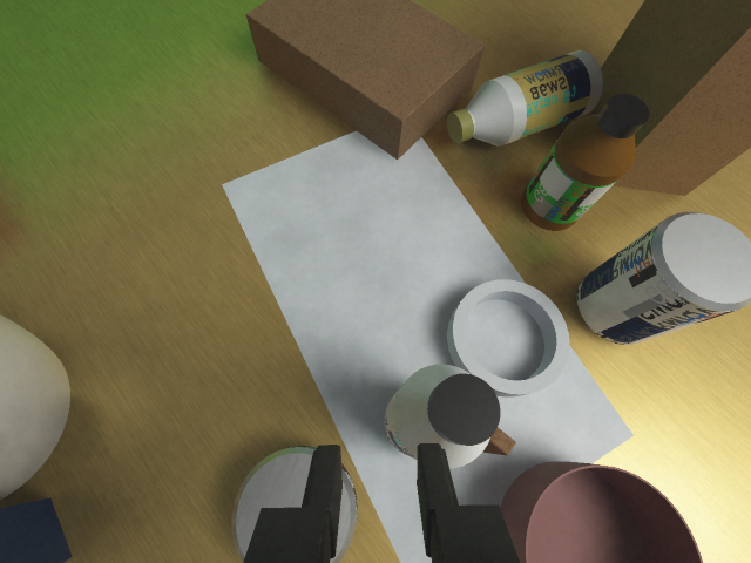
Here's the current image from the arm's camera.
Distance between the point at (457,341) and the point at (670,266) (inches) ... 6.1
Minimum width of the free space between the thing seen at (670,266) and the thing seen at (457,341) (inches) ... 1.1
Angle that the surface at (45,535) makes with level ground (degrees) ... 90
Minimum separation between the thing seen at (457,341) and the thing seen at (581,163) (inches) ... 3.0
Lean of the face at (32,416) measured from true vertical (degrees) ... 6
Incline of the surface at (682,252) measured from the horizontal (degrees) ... 0
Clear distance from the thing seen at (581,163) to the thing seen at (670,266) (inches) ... 1.9
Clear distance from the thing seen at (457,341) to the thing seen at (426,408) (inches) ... 1.1
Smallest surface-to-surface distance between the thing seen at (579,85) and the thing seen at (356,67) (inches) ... 0.7
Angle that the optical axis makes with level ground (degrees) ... 69
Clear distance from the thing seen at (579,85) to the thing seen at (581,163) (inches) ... 1.6
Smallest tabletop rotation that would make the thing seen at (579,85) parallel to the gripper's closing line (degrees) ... 24
